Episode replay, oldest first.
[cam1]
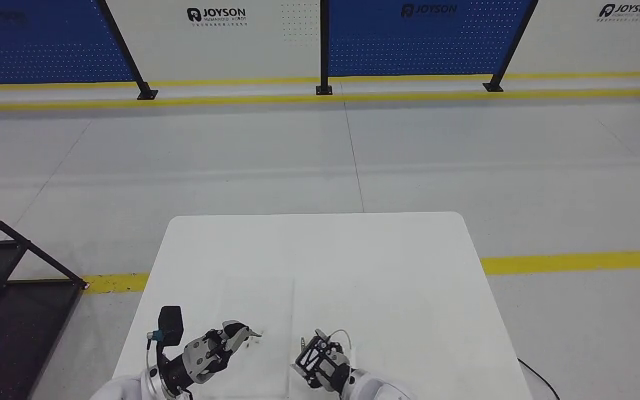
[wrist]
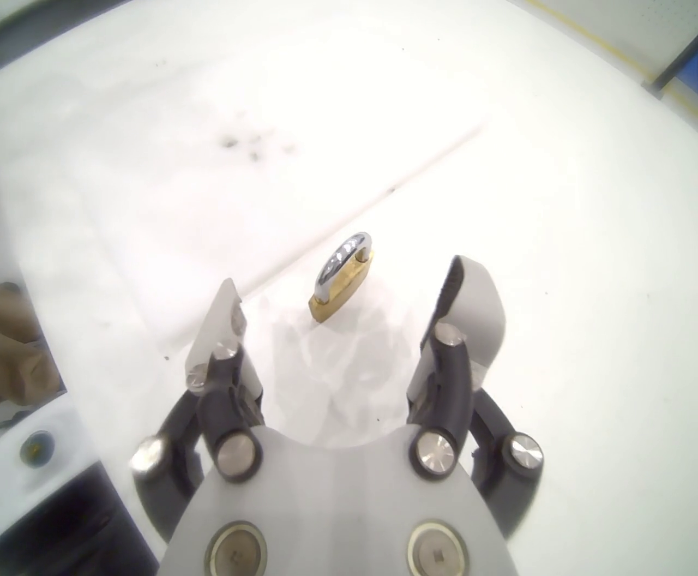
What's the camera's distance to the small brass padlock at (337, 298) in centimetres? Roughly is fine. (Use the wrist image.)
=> 15
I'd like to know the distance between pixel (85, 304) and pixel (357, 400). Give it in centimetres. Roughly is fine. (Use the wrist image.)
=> 18
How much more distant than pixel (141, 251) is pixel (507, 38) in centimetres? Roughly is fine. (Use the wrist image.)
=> 10
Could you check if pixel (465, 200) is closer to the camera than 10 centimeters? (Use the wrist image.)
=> No
